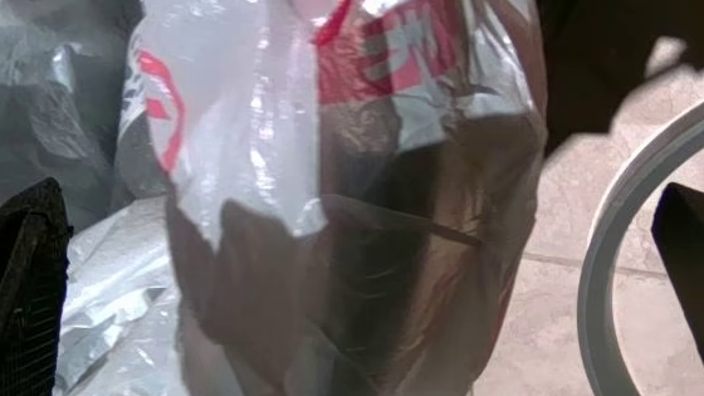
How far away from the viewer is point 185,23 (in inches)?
4.11

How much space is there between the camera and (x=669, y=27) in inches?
13.76

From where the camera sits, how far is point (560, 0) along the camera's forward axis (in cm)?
35.1

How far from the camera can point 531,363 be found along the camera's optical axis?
44.8cm

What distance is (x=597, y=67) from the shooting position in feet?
1.21

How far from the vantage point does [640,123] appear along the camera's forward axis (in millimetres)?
371

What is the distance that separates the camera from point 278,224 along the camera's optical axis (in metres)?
0.11

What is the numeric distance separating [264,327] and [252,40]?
39 mm

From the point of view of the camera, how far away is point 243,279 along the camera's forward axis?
0.11 meters

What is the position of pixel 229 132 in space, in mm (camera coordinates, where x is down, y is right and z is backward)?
(-8, -16, -106)

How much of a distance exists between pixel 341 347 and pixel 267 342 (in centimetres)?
1.1

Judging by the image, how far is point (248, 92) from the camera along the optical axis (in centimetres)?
10.4

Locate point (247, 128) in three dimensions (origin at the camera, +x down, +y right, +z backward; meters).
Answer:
(-0.009, -0.014, -0.105)

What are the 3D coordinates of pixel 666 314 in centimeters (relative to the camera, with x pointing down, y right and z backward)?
(5.8, 15.3, -40.2)
